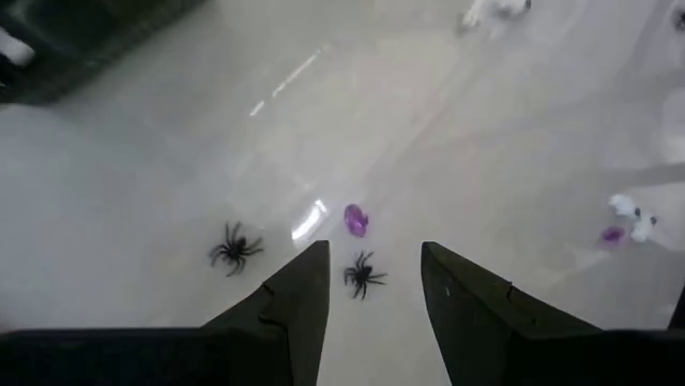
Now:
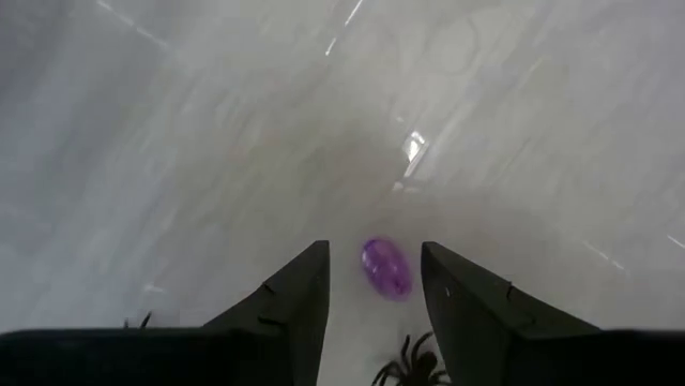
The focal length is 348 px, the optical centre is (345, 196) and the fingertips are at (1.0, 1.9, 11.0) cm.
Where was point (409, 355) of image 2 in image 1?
[360, 264]
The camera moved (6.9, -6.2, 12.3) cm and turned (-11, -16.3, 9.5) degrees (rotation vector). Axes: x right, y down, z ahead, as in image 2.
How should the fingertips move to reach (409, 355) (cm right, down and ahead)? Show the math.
Match in image 1: (360, 264)
Lens distortion: small
With the camera's turn undone = (360, 264) rotated by (11, 16.3, -9.5) degrees = (468, 186)
Shift in y = 186 − 355 = -169 px
Pixels from centre = 186 − 196 = -10 px
Depth = (focal length × move down − pixels from centre × move ahead) ÷ shift = (348 × (-6.2) − (-10) × 12.3) ÷ (-169) = (-2157.6 − (-123)) ÷ (-169) = -2034.6 ÷ (-169) = 12.0 cm
Right of the camera = (x − centre x) × depth ÷ focal length = (409 − 345) × 12.0 ÷ 348 = 2.2 cm
Down from the camera = (y − centre y) × depth ÷ focal length = (355 − 196) × 12.0 ÷ 348 = 5.5 cm
From the fingertips = (right, down, depth) − fingertips = (2.2, 5.5, 12.0) − (1.0, 1.9, 11.0) = (1.2, 3.6, 1.0) cm
If I closed now, would that point be between the fingertips? no
